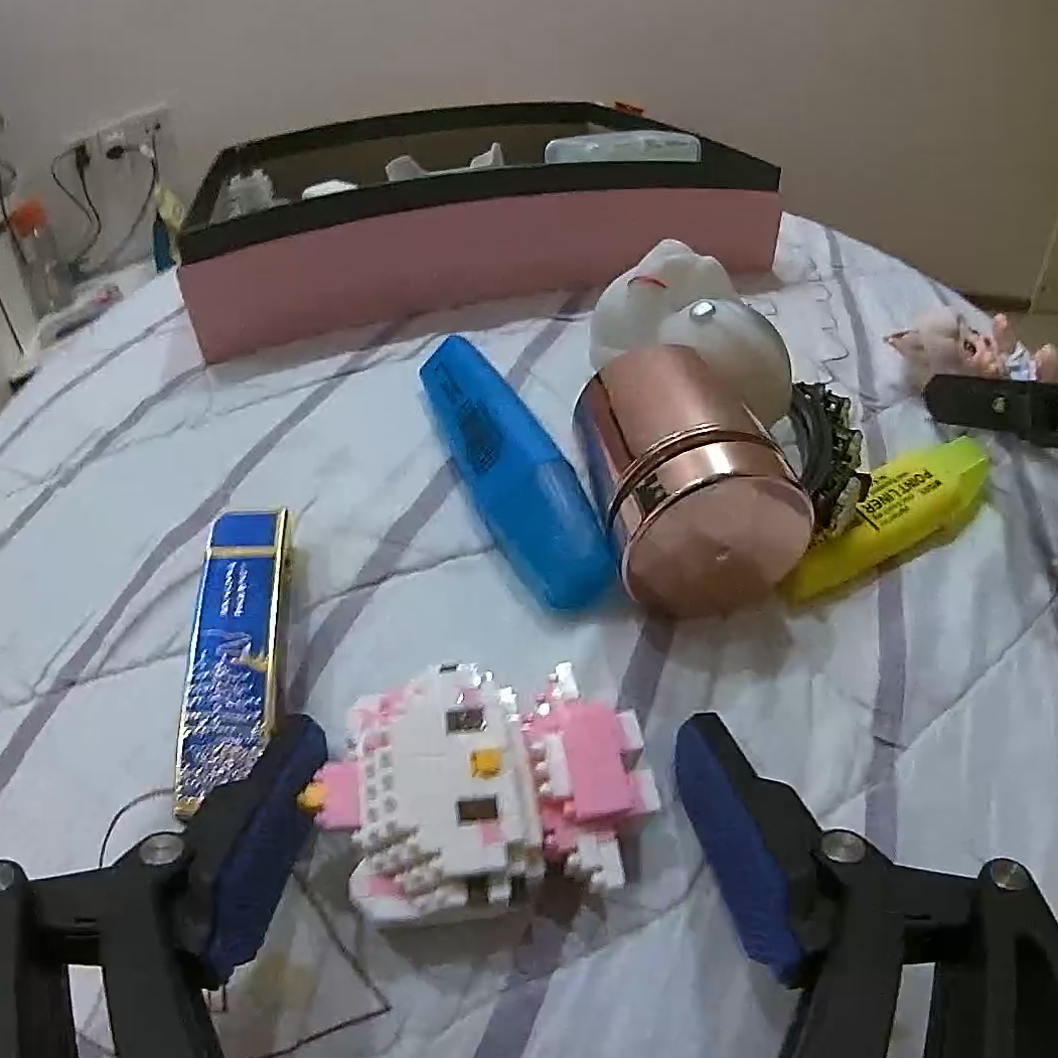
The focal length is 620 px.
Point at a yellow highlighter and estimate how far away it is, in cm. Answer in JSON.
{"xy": [926, 492], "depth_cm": 14.6}
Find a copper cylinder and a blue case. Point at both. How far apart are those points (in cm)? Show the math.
Copper cylinder: at (703, 505), depth ≈ 11.4 cm
Blue case: at (523, 487), depth ≈ 14.2 cm
Gap across the image ≈ 3.4 cm
Depth gap = 14.2 − 11.4 = 2.8 cm
Total distance = √(gap across the image² + depth gap²) = √(3.4² + 2.8²) = 4.4 cm
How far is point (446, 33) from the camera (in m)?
0.94
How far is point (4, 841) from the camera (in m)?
0.10
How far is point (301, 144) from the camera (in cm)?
34.2
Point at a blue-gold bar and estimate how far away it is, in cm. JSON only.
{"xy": [228, 715], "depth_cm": 10.9}
